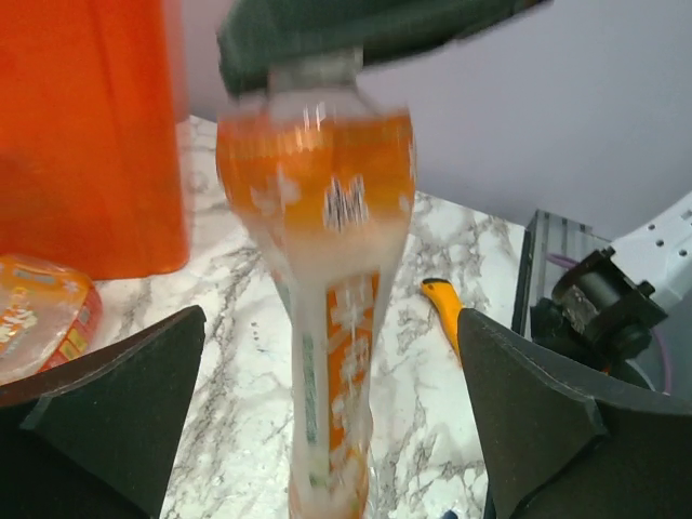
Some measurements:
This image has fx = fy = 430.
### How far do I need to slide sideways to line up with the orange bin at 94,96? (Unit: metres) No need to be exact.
left by 0.20 metres

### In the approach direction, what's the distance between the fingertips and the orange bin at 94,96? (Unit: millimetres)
240 millimetres

